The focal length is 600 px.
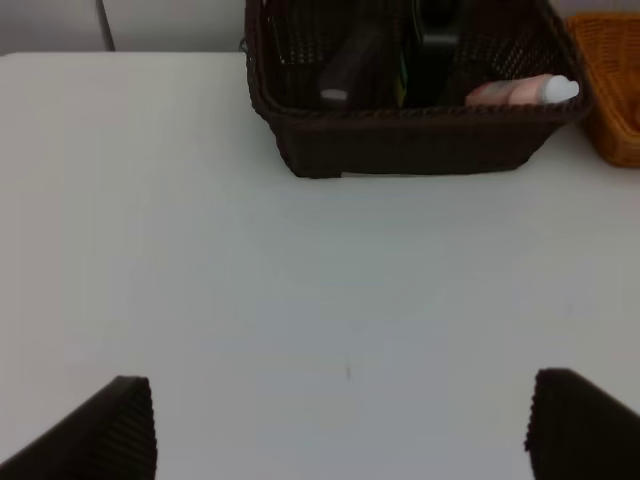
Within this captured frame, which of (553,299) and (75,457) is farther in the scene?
(553,299)

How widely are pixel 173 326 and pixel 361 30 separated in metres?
0.332

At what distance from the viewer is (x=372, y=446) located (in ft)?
1.409

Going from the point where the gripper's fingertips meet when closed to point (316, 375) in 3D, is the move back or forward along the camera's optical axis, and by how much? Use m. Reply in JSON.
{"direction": "forward", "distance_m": 0.333}

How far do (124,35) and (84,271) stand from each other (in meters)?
0.338

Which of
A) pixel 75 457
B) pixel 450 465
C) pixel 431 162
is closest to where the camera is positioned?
pixel 75 457

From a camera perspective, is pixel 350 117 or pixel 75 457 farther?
pixel 350 117

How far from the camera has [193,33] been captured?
707mm

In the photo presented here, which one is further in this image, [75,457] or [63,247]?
[63,247]

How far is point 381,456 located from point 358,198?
228 mm

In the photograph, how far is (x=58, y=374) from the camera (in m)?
0.444

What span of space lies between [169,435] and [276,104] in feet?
0.858

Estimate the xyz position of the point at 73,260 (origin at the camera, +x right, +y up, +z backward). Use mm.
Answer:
(-205, -14, -497)

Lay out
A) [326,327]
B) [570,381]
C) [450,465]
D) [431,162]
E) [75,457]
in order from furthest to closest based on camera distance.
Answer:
[431,162] > [326,327] > [450,465] > [570,381] > [75,457]

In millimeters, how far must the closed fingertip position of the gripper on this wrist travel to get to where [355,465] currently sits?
323

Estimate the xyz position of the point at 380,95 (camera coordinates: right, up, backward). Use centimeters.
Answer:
(5.5, 14.8, -60.7)

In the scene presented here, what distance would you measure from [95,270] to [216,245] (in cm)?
9.8

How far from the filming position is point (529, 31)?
59.9 cm

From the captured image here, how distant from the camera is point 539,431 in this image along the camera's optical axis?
11.8 centimetres

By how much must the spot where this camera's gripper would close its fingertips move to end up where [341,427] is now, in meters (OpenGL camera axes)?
(0.008, -0.102, -0.312)

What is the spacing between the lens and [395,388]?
17.90 inches

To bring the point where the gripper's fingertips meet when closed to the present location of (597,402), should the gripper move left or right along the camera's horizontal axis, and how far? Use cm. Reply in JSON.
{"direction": "right", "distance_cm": 4.2}

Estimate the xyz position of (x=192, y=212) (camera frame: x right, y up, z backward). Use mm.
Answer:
(-116, 27, -532)

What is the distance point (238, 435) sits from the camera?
16.84 inches

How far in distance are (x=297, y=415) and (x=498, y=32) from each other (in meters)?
0.442

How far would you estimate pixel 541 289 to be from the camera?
512mm

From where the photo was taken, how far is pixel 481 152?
0.534 metres
